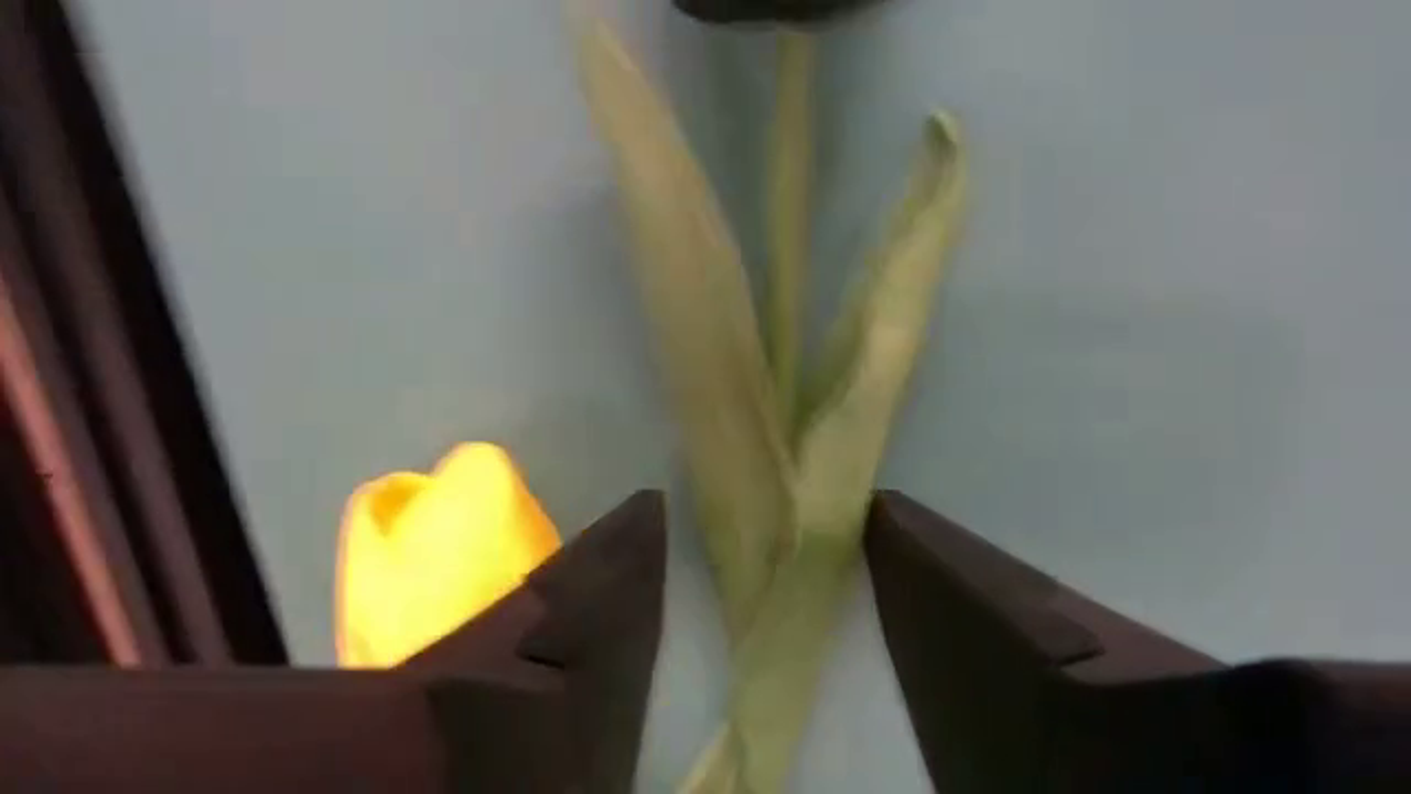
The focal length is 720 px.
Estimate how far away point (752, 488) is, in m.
0.108
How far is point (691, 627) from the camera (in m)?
0.120
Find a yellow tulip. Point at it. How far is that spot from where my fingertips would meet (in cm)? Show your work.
Where the fingertips would meet: pixel (776, 527), depth ≈ 11.0 cm
Yellow tulip: pixel (448, 537), depth ≈ 10.4 cm
Ahead = object depth - fingertip depth = 10.4 - 11.0 = -0.6 cm
Right of the fingertips ≈ -4.8 cm
Down from the fingertips ≈ 0.1 cm
Distance = √(ahead² + right² + down²) = √((-0.6)² + (-4.8)² + 0.1²) = 4.8 cm
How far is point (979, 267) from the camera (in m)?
0.097
